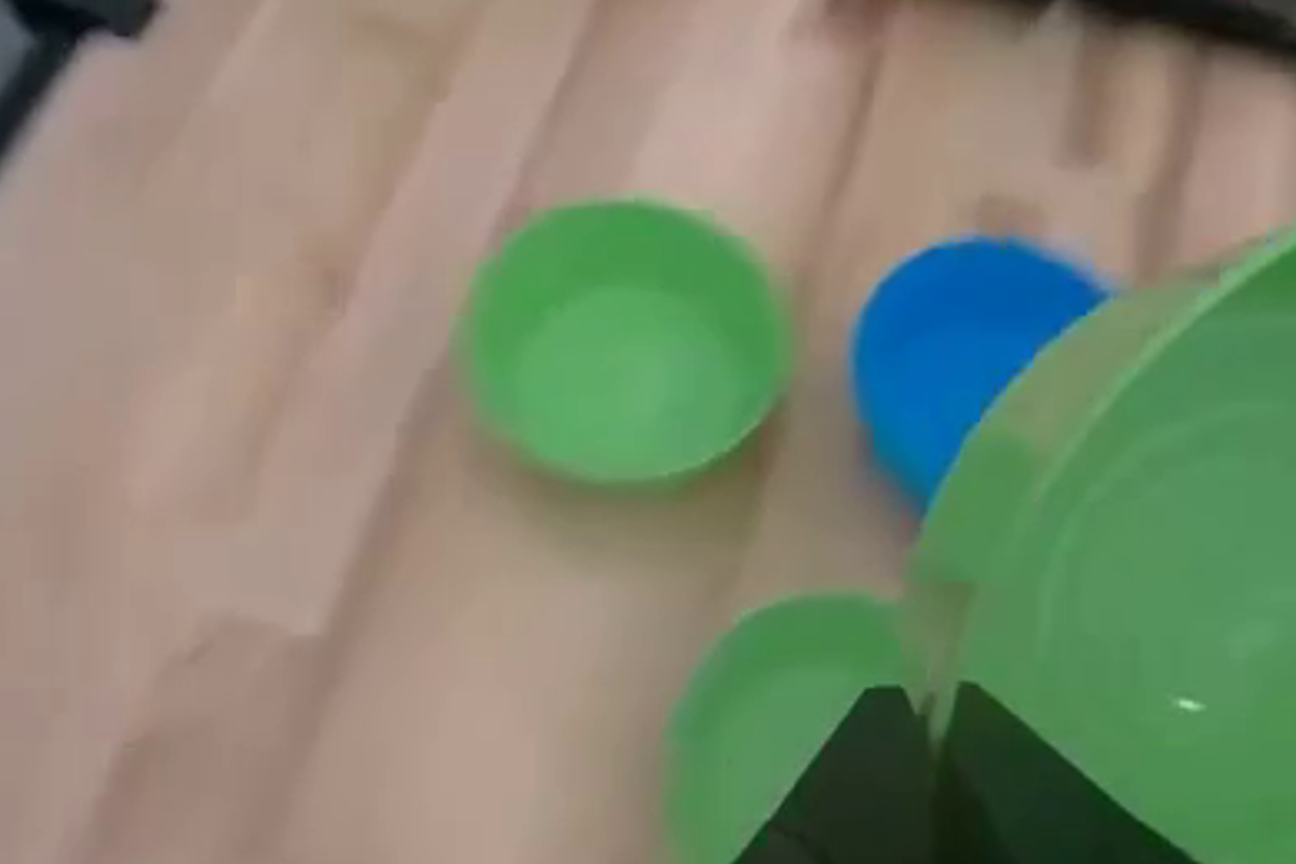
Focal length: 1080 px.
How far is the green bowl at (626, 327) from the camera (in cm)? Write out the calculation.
Real size ≈ 12.2 cm
Edges: (456, 342), (789, 342)
Size in the image = 789 − 456 = 333 px
Depth = focal length × real size / size in the image = 1080 × 12.2 / 333 = 39.6 cm
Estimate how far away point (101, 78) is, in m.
0.456
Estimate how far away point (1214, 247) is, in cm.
50.1
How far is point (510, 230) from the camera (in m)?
0.454
